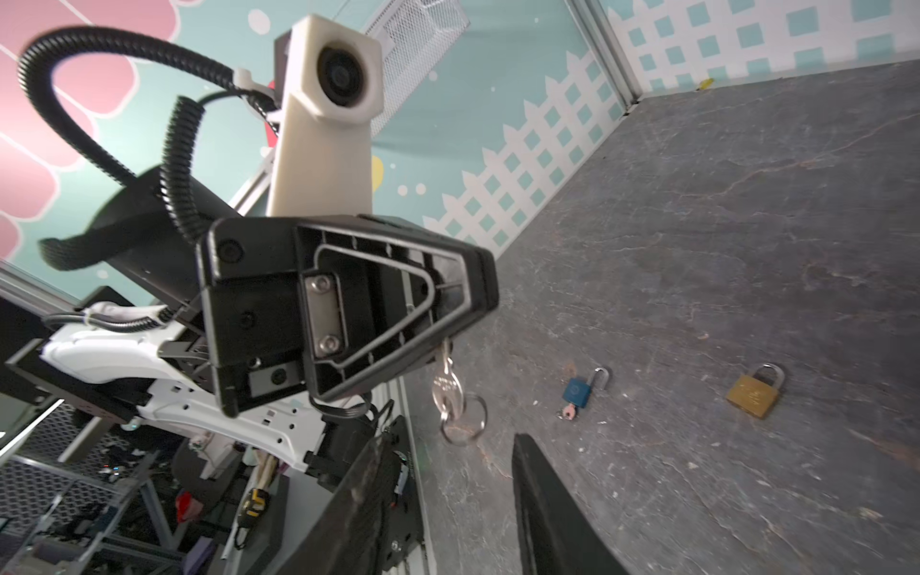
Relative to the end effector, the brass padlock at (752, 394) falls on the right.
Measured from the camera, the brass padlock at (752, 394) is 253 mm away.
